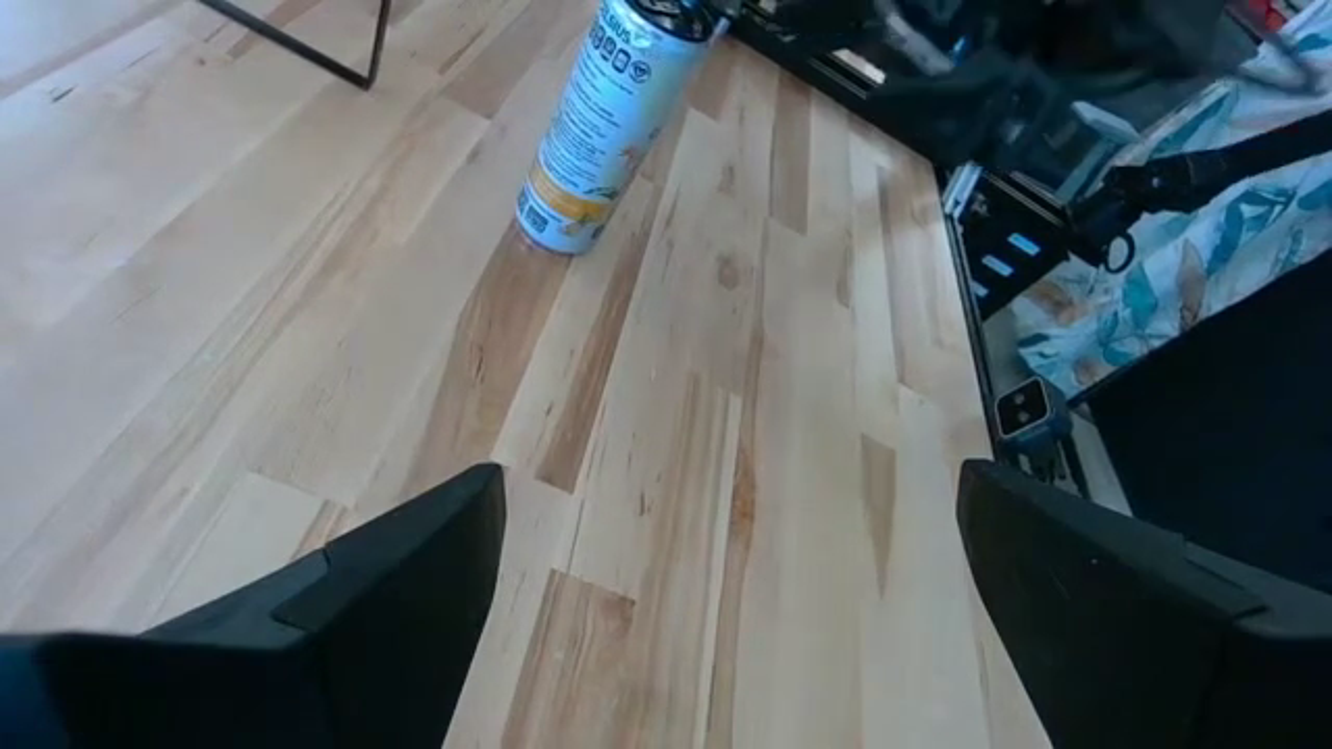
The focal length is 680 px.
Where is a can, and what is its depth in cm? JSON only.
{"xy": [650, 34], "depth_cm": 31.5}
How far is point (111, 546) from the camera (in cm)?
23.8
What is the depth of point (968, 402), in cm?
55.7
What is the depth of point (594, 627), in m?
0.306
